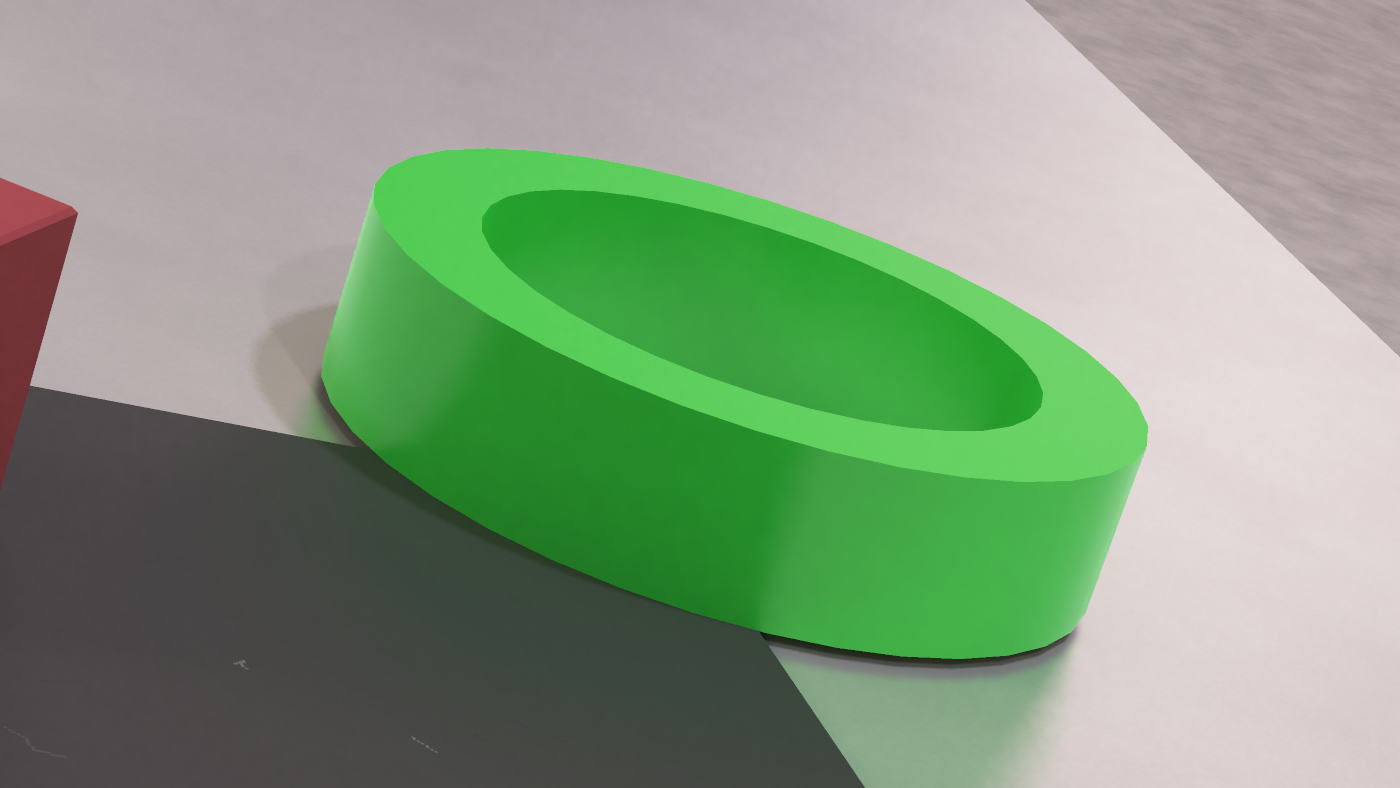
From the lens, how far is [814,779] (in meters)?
0.466

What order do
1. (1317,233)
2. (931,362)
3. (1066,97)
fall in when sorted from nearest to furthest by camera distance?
(931,362), (1066,97), (1317,233)

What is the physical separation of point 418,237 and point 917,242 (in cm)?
19.0

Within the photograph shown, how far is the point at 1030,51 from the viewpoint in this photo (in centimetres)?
87.5

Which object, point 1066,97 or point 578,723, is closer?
point 578,723

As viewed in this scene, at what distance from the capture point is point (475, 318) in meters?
0.507

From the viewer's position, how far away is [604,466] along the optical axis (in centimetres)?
50.0

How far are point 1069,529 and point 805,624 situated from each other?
38 mm

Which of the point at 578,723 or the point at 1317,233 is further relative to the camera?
the point at 1317,233

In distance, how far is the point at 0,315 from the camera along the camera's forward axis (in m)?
0.440

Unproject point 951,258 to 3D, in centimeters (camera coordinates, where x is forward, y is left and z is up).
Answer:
(69.9, -4.2, 2.2)

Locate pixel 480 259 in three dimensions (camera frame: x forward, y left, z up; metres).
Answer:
(0.525, 0.027, 0.017)

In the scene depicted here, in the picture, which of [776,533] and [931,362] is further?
[931,362]

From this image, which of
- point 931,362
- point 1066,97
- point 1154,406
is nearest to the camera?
point 931,362

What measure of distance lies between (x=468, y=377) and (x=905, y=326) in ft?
0.296

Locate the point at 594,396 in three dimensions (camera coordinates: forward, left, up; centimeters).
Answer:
(49.9, 1.2, 0.0)

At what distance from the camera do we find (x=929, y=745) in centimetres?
49.0

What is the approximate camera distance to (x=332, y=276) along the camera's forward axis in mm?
586

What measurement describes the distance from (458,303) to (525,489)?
2.4cm

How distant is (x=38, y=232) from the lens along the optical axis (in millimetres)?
441

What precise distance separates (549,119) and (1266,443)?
5.26 inches

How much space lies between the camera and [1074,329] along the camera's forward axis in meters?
0.681

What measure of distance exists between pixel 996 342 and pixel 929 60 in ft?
0.908
